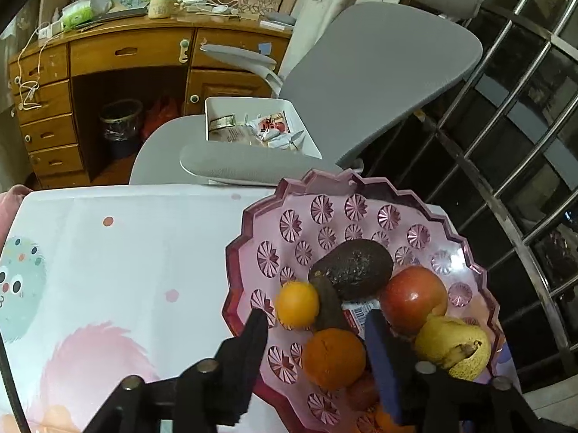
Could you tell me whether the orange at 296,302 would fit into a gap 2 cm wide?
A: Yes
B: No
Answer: B
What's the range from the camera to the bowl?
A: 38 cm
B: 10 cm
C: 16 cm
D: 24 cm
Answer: D
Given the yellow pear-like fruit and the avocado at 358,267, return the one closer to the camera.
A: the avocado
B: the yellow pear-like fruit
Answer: B
